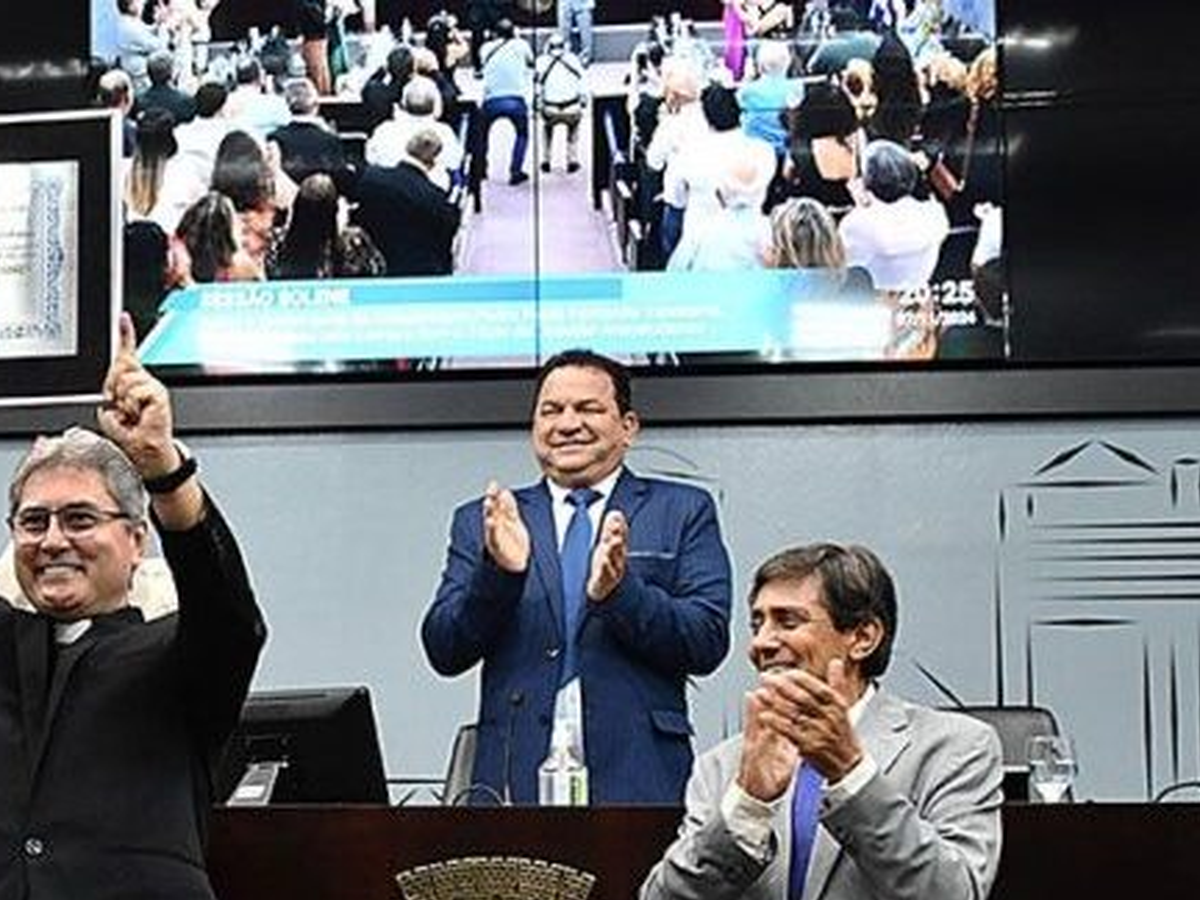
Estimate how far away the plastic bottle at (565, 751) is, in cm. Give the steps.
Edges: (571, 680), (570, 806)
Actual size across the line of sight ≈ 19.7 cm
Size in the image = sqrt((571 - 570)^2 + (806 - 680)^2) = 126 px
Focal length ≈ 2490 px
Depth = focal length * actual size / size in the image = 2490 * 19.7 / 126 = 389.3 cm
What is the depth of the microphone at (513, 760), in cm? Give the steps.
Edges: (517, 694), (520, 805)
Actual size across the line of sight ≈ 18.0 cm
Size in the image = sqrt((520 - 517)^2 + (805 - 694)^2) = 111 px
Depth = focal length * actual size / size in the image = 2490 * 18.0 / 111 = 403.8 cm
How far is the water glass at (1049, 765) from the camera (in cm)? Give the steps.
Edges: (1052, 735), (1051, 803)
Actual size across the line of sight ≈ 10.7 cm
Size in the image = sqrt((1052 - 1051)^2 + (803 - 735)^2) = 68 px
Depth = focal length * actual size / size in the image = 2490 * 10.7 / 68 = 391.8 cm
